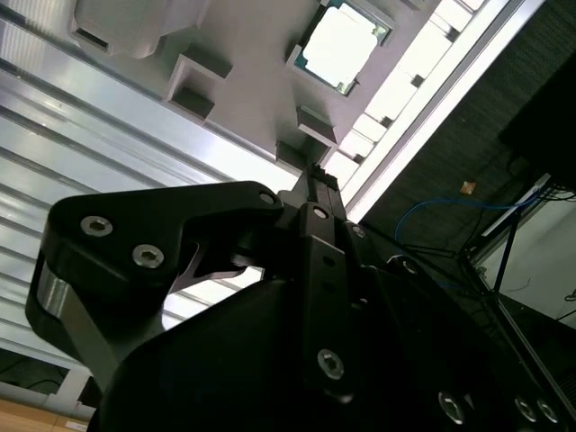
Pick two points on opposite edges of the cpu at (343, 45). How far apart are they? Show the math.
Actual size ≈ 4.4 cm
Endpoints: (315, 27), (366, 60)
Apparent size = √((366 − 315)² + (60 − 27)²) = 61 px
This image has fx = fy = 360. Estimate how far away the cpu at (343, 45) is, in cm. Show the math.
Depth = focal length × actual size ÷ apparent size = 360 × 4.4 ÷ 61 = 26.0 cm
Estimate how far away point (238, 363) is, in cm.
6.5
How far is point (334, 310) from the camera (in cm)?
8.0
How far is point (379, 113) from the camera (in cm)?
29.9
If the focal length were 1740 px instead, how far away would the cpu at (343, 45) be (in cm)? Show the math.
Depth = focal length × actual size ÷ apparent size = 1740 × 4.4 ÷ 61 = 125.5 cm
